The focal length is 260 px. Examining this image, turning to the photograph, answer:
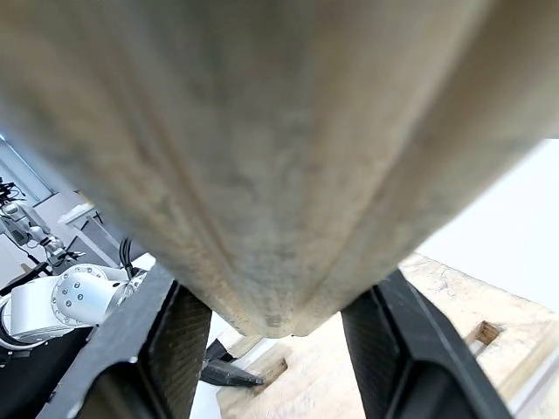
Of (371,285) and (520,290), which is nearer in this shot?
(371,285)

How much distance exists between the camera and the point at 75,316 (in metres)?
0.301

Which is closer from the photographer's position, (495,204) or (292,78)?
(292,78)

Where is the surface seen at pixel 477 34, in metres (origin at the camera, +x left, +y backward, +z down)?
(-0.020, -0.026, -0.019)

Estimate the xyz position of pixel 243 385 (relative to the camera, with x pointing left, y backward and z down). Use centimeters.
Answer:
(3.0, -24.3, 14.5)

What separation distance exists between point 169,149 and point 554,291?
0.984ft

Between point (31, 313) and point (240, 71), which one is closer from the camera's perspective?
point (240, 71)

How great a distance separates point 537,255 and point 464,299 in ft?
0.312

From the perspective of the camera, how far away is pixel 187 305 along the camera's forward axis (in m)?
0.067

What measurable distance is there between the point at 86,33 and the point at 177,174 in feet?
0.056

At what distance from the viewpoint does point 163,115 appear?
31mm

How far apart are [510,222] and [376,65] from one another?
34.4cm

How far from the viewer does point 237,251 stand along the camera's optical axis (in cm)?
5.2

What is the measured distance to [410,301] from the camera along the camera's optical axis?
61mm

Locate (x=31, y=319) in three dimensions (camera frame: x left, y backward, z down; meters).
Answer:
(0.276, -0.296, 0.106)

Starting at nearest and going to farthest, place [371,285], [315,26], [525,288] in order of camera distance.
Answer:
[315,26]
[371,285]
[525,288]

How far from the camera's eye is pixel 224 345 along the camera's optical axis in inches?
11.29

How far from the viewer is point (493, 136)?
32 millimetres

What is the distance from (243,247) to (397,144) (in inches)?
1.21

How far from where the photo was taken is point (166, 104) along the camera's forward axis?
3.0 cm

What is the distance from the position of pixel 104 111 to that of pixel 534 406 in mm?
239

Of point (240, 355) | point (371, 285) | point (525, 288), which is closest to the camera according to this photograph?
point (371, 285)

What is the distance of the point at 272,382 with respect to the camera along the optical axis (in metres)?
0.234
